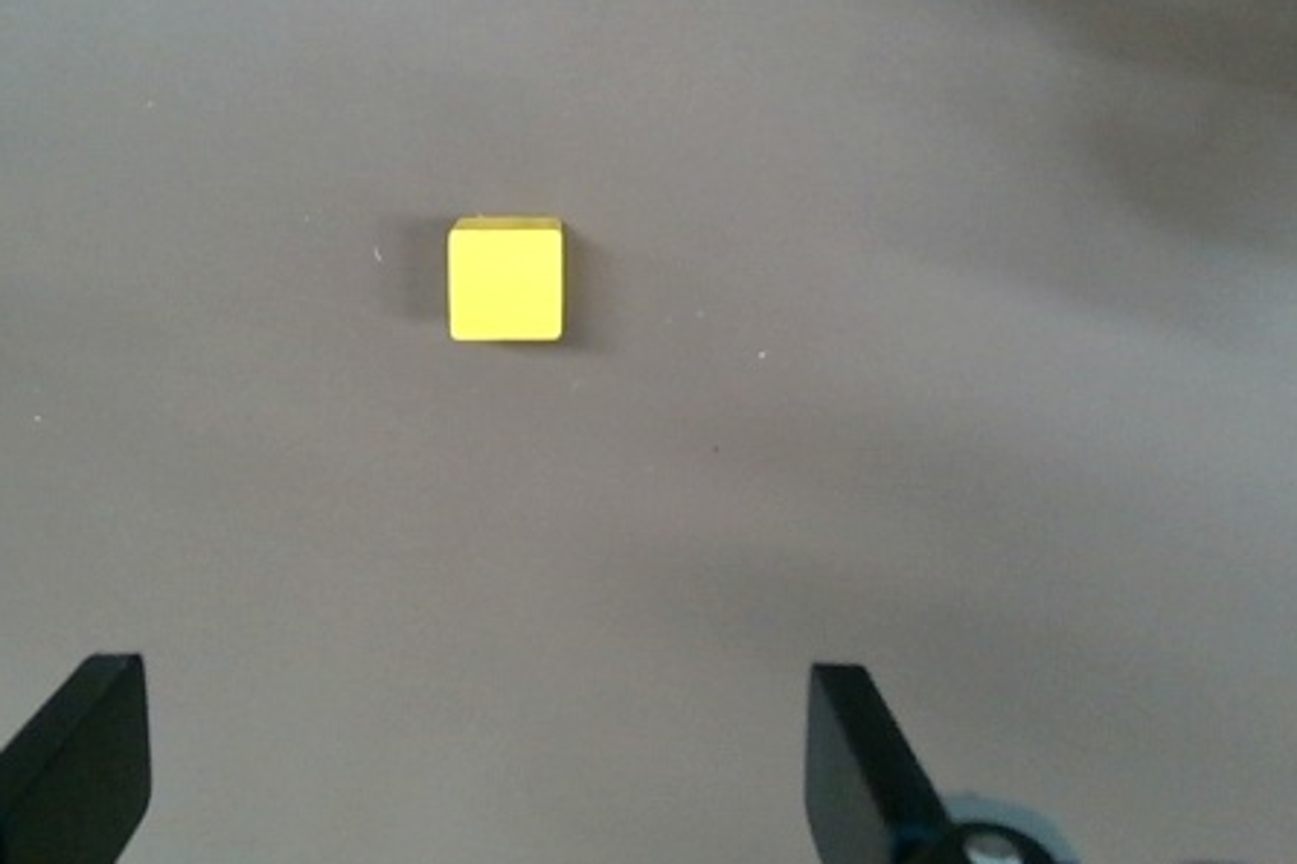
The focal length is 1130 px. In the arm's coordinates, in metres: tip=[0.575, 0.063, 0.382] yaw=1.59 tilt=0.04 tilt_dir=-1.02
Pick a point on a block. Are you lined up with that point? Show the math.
Block: at (504, 280)
Going straight down, the gripper lands at: (560, 310)
Offset right in the picture ≈ -0.024 m
Offset up in the picture ≈ 0.013 m
Picture right, in the arm's axes = (cos(yaw), sin(yaw)) = (cos(1.59), sin(1.59)) = (-0.019, 1.000)
Picture up, in the arm's axes = (-sin(yaw), cos(yaw)) = (-1.000, -0.019)
Move = offset right × picture right + offset up × picture up = -0.024 × (-0.019, 1.000) + 0.013 × (-1.000, -0.019) = (-0.013, -0.024) m
New position = tip + move = (0.575, 0.063) + (-0.013, -0.024) = (0.562, 0.039) m
Length of the move = √((-0.013)² + (-0.024)²) = 0.027 m
Lined up (within 0.02 m)? 0.027 ≥ 0.02, so no
